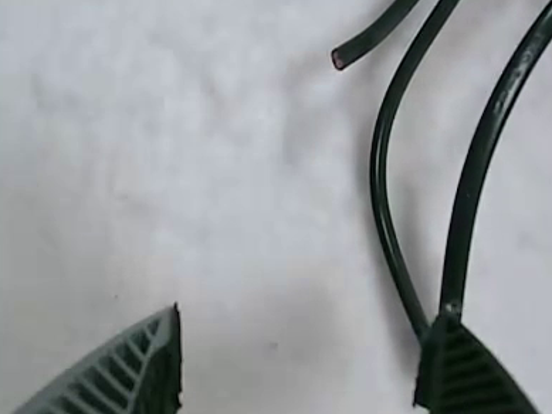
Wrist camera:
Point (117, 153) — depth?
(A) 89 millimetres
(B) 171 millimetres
B
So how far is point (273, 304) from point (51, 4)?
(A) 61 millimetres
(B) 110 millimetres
B
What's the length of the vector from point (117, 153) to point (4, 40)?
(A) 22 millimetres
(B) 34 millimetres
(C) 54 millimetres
C
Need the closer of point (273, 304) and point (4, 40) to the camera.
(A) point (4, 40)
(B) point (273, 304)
B
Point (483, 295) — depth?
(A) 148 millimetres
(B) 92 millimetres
A
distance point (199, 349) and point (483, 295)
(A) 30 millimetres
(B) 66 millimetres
B
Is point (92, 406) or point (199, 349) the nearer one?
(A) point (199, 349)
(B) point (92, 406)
B
